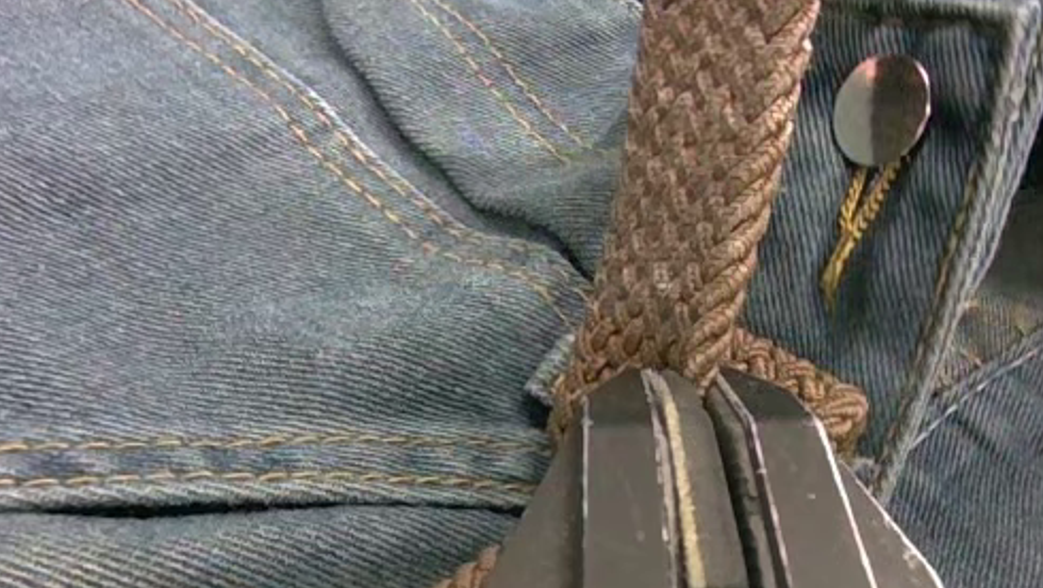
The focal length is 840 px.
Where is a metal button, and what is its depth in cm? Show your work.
Pixel: (886, 94)
Opposite edges: (882, 56), (882, 165)
Size in pixels = 165 − 56 = 109 px
Physical size ≈ 1.4 cm
Depth = focal length × physical size / size in pixels = 840 × 1.4 / 109 = 10.8 cm
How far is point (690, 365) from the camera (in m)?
0.090
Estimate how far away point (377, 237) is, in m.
0.138
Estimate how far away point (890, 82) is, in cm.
10.9
